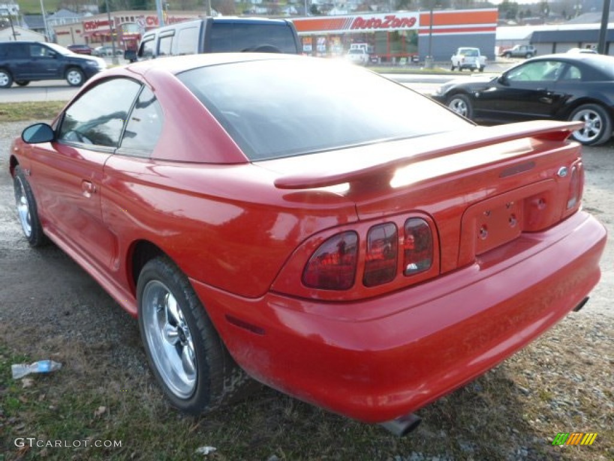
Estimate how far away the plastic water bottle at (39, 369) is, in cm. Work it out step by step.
Edge pixels: (11, 372), (61, 365)
Physical size ≈ 25.9 cm
Apparent size = √((61 - 11)² + (372 - 365)²) = 50 px
Focal length ≈ 530 px
Distance = focal length · physical size / apparent size = 530 · 25.9 / 50 = 274.5 cm
